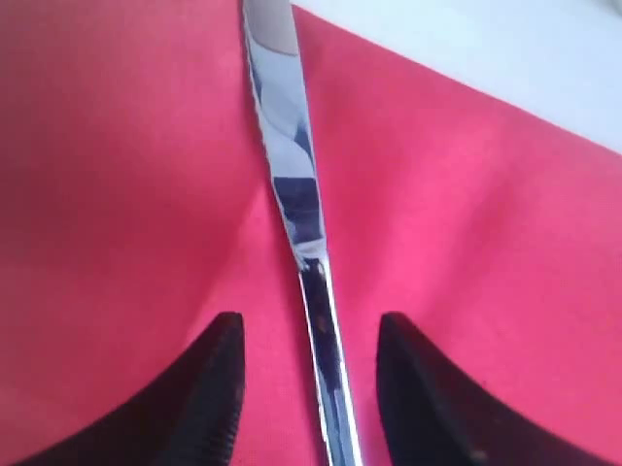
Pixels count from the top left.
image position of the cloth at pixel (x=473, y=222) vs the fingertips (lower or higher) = higher
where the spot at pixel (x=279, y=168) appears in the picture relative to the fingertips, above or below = above
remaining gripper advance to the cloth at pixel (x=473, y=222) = 4cm
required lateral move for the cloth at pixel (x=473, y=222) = right
